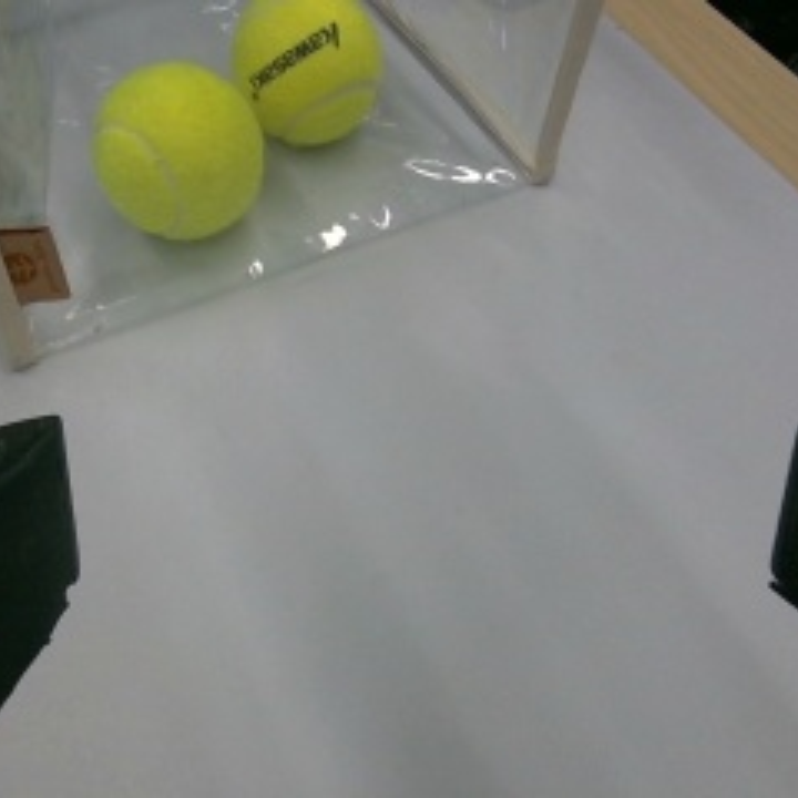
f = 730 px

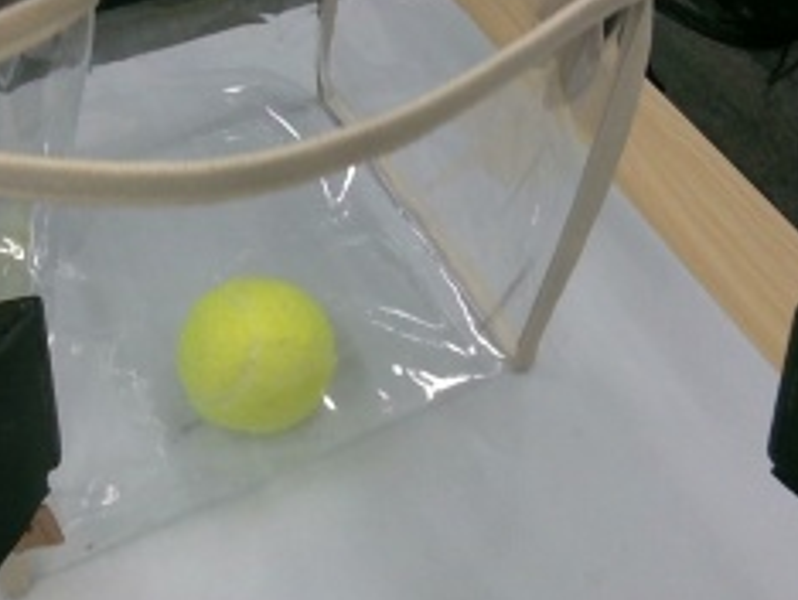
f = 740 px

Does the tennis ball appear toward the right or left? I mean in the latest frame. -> left
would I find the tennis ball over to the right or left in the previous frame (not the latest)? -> left
